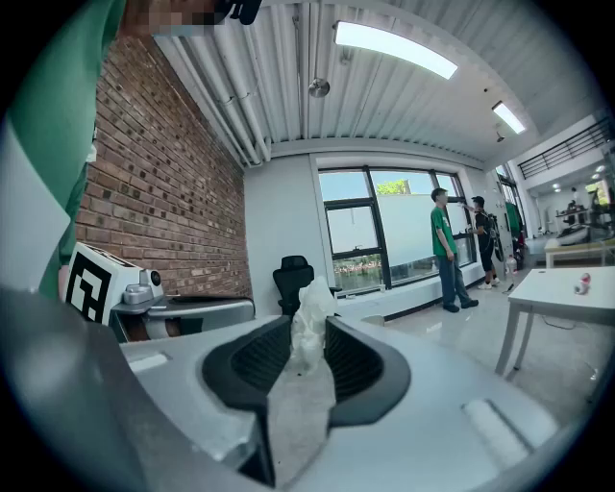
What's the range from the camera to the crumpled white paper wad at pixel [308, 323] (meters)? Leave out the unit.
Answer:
0.10
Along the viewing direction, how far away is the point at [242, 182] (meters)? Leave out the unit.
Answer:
1.90
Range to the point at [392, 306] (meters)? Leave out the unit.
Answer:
1.84
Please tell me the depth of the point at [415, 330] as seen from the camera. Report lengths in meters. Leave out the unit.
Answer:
1.41
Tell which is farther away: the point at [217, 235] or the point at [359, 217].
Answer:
point at [359, 217]
